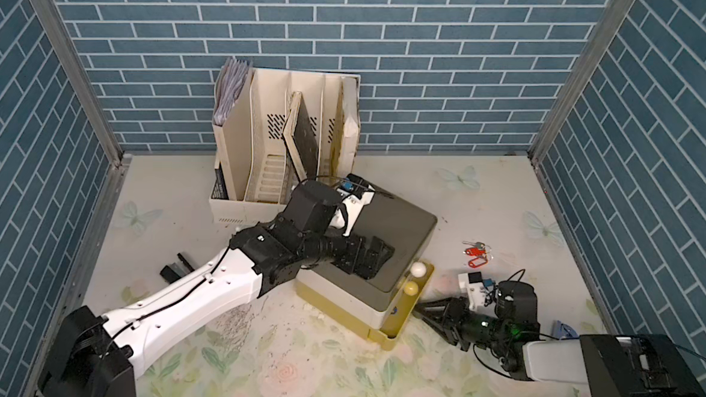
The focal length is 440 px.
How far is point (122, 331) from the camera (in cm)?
44.6
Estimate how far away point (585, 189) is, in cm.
106.6
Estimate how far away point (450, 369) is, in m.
0.866
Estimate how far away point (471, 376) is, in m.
0.859
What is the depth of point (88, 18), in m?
0.962
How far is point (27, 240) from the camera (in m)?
0.890
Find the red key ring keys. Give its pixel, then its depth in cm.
(478, 249), 104.9 cm
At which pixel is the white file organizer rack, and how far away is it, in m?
(284, 129), 0.993 m
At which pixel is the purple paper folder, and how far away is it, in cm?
(233, 76), 96.5 cm
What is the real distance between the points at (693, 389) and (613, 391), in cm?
8.3
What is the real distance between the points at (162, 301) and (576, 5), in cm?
101.3
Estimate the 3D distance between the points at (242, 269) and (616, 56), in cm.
94.7
